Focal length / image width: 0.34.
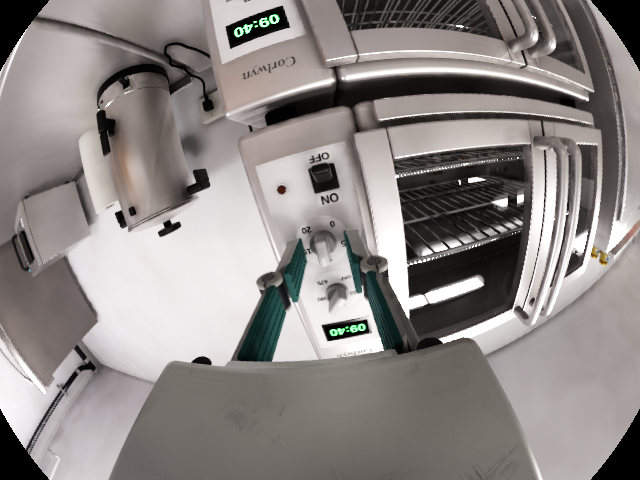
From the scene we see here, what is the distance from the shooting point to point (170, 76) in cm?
39.6

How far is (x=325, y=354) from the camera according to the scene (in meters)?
0.263

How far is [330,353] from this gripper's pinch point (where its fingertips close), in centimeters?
16.4

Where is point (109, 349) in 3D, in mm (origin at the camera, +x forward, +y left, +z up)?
(1226, 2078, -1081)

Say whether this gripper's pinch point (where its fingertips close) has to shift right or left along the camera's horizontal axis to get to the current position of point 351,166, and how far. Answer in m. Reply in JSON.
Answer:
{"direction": "right", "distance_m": 0.022}

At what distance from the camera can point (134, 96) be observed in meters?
0.288

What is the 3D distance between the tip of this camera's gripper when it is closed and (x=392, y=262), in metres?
0.063

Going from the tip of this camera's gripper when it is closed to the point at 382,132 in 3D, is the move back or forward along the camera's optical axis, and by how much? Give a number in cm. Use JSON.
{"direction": "back", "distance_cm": 2.8}

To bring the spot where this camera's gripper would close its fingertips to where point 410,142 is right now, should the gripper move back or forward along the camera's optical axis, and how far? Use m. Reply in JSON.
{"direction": "back", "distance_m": 0.026}

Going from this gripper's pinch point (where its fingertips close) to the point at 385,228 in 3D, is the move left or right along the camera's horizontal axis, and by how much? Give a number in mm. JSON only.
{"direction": "right", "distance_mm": 50}

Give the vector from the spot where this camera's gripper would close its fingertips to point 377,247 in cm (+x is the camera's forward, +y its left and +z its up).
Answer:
(0.9, -4.5, 0.7)

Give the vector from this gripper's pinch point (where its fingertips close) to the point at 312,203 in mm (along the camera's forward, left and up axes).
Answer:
(13, 10, 44)

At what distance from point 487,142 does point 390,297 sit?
16.5 cm

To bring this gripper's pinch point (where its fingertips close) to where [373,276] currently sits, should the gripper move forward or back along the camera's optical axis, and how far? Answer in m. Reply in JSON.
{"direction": "back", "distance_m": 0.060}

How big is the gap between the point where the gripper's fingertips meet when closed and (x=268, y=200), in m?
0.069

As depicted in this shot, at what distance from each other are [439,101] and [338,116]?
0.289 feet

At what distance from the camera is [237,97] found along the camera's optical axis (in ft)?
0.493

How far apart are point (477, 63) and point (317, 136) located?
0.184 m

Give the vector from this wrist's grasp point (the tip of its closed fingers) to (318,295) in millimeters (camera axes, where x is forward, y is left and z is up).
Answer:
(50, 5, -45)

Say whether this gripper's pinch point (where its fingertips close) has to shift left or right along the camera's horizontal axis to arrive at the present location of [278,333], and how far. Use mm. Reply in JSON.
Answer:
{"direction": "left", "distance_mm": 27}
